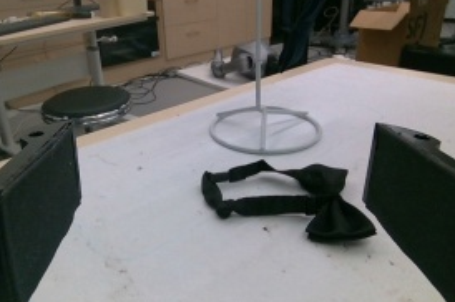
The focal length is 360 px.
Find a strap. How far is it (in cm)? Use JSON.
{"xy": [339, 223], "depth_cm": 27.0}
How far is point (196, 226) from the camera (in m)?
0.296
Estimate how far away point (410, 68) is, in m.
2.047
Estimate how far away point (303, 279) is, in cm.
23.9
